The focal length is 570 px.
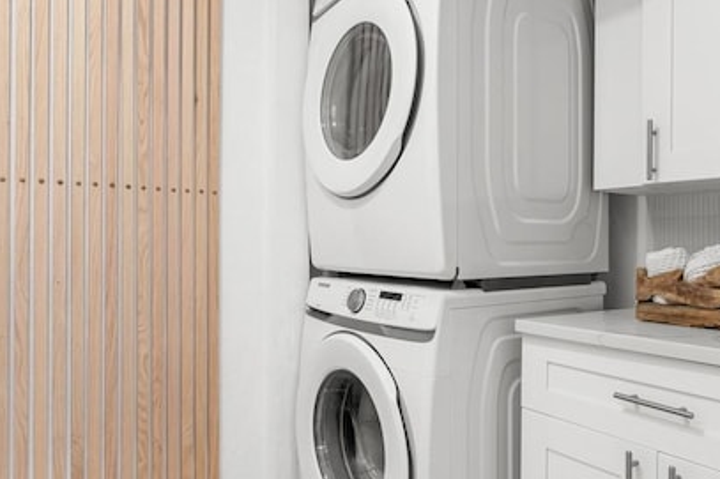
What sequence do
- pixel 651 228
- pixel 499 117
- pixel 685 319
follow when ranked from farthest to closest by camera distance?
pixel 651 228
pixel 499 117
pixel 685 319

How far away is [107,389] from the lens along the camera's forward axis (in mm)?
1720

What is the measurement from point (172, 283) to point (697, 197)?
163 cm

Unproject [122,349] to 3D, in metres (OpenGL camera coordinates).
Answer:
(-0.71, -0.33, -1.75)

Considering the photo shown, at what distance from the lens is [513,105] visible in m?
1.56

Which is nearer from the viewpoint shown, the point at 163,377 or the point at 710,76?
the point at 710,76

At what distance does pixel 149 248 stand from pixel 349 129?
28.2 inches

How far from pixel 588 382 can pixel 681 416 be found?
23 cm

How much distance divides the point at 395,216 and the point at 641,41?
801 mm

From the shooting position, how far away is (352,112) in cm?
179

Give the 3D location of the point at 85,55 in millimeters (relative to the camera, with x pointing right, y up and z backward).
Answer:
(-783, 525, -1712)

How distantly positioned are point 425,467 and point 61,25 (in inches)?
61.1

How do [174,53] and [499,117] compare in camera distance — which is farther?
[174,53]

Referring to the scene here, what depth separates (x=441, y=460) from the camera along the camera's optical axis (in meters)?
1.39

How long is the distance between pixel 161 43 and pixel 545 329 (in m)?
1.42

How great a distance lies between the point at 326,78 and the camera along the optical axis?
6.17 ft

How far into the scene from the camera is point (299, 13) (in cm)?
210

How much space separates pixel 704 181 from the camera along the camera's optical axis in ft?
4.49

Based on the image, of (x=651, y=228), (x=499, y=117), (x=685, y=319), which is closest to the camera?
(x=685, y=319)

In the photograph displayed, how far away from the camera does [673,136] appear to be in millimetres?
1404

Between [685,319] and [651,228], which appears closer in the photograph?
[685,319]

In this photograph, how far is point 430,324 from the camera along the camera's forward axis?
1407mm

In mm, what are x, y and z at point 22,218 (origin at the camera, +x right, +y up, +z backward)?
(-909, 54, -1603)
